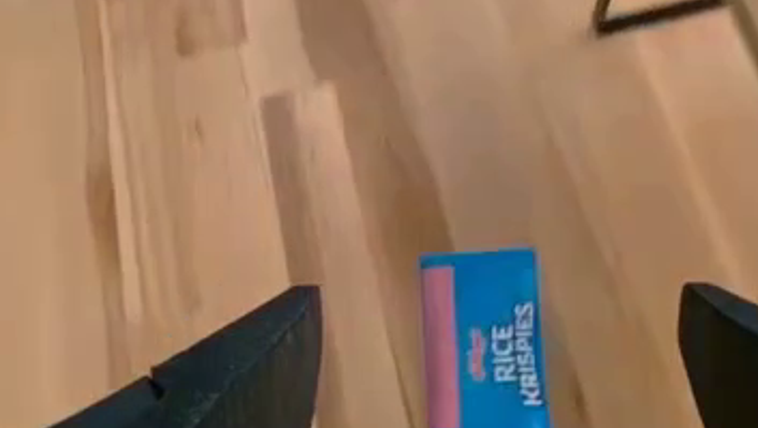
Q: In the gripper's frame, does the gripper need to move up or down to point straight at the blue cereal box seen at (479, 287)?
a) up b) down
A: b
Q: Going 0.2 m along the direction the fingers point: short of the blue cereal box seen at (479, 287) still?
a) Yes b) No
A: b
